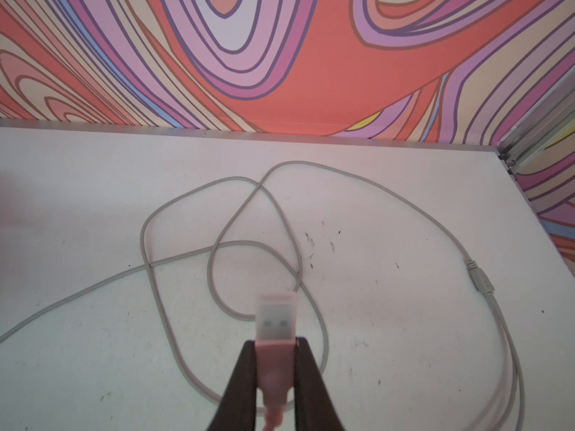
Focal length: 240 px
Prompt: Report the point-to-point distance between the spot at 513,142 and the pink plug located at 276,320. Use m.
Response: around 0.507 m

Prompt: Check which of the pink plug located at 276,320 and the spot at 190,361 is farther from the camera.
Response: the spot at 190,361

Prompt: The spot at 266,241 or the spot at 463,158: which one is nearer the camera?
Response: the spot at 266,241

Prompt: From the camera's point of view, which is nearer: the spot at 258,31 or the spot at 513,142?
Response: the spot at 258,31

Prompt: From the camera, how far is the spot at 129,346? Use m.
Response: around 0.214 m

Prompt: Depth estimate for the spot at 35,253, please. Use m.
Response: around 0.247 m

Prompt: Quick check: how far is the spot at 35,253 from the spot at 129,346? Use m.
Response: around 0.151 m

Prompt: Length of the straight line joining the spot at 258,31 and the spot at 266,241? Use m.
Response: around 0.240 m

